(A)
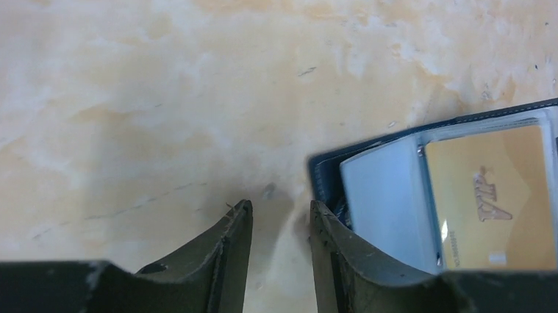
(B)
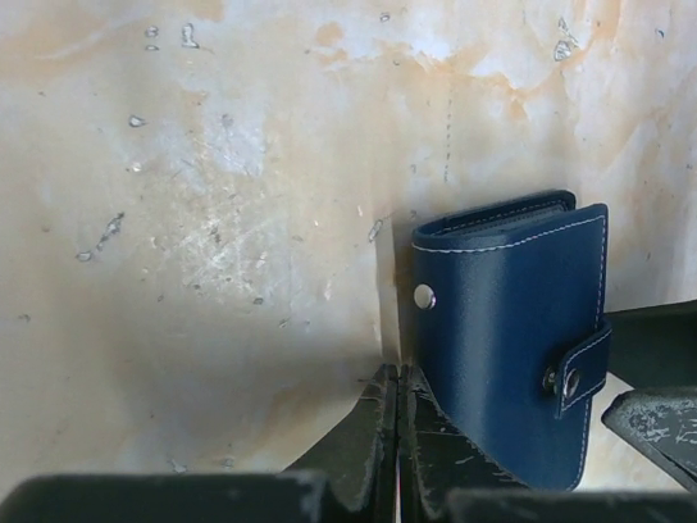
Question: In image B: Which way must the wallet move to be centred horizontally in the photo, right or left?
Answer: left

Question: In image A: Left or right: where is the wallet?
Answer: right

